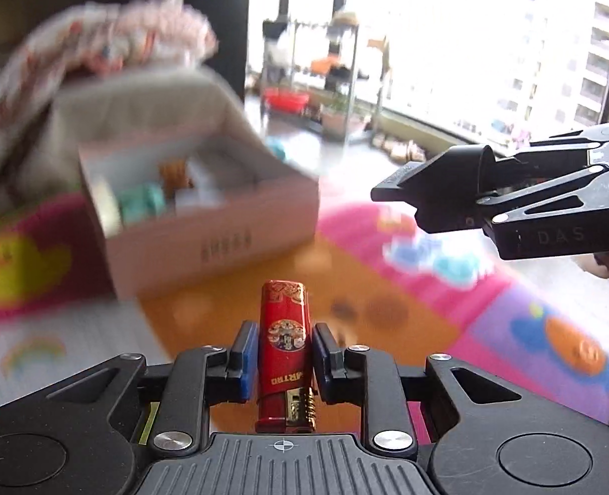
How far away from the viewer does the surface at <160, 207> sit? The surface at <160, 207> sits about 353 mm away.
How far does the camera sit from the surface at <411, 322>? The surface at <411, 322> sits about 288 mm away.
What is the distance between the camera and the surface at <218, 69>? The depth is 1009 mm.
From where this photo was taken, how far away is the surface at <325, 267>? I'd estimate 338 mm.
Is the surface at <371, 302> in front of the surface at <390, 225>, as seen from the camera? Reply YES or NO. YES
